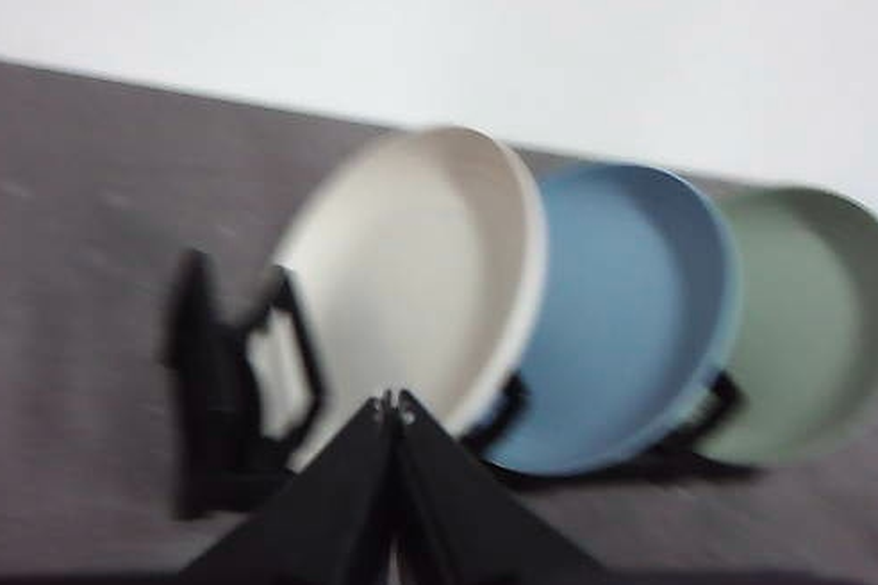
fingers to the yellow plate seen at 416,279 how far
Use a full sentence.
The yellow plate seen at 416,279 is located 321 mm from the end effector's fingertips.

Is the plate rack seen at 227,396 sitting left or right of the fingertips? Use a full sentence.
The side of the gripper that the plate rack seen at 227,396 is on is the left.

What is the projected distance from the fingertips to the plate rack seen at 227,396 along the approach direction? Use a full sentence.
Looking down the gripper's axis, the fingertips are behind the plate rack seen at 227,396 by 214 mm.

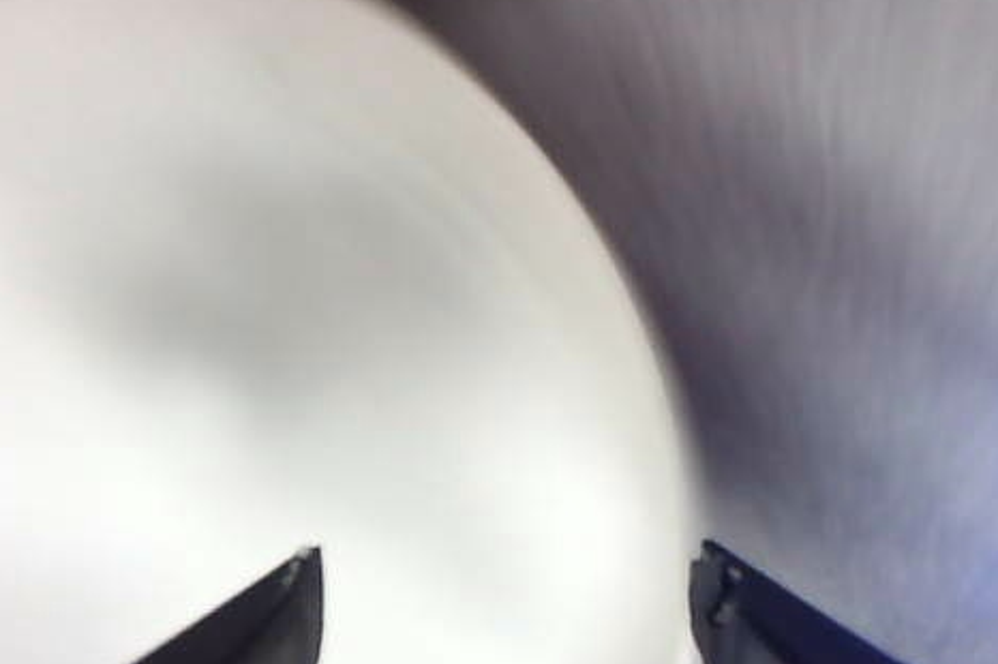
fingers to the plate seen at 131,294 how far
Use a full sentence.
The plate is located 116 mm from the end effector's fingertips.

